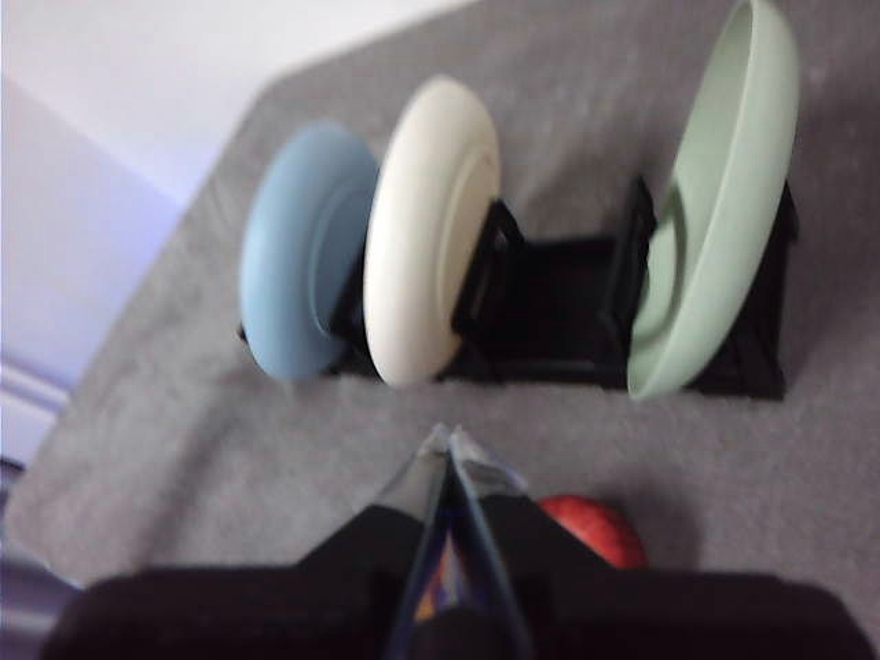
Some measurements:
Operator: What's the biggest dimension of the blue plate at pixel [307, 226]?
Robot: 19cm
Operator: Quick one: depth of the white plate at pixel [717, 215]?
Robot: 22cm
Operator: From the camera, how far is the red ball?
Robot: 29cm
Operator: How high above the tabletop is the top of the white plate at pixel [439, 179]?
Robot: 18cm
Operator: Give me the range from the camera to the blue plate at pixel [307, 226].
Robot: 42cm
